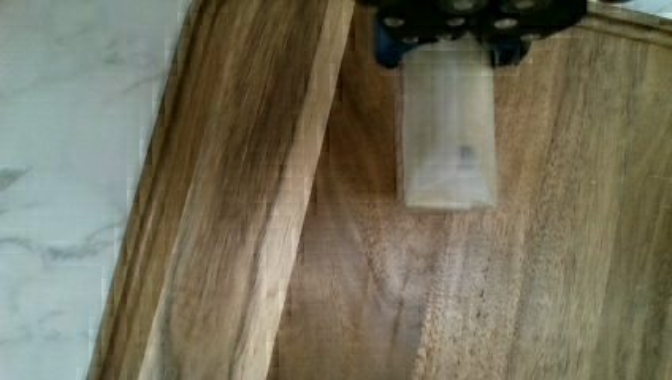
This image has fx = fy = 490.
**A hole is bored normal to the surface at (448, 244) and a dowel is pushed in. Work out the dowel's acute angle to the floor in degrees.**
around 88 deg

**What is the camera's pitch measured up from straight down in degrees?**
around 6 deg

